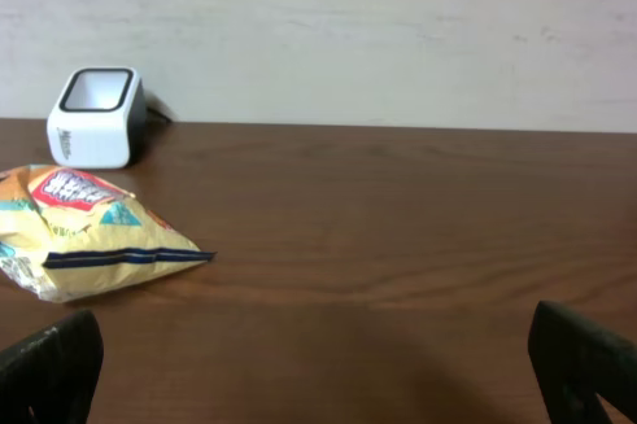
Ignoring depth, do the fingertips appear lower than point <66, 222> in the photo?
yes
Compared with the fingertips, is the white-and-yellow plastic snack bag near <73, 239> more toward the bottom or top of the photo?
top
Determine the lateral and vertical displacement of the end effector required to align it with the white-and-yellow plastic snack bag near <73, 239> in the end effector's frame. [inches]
left by 6.5 and down by 3.2
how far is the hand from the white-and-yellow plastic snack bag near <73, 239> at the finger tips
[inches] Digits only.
10.1
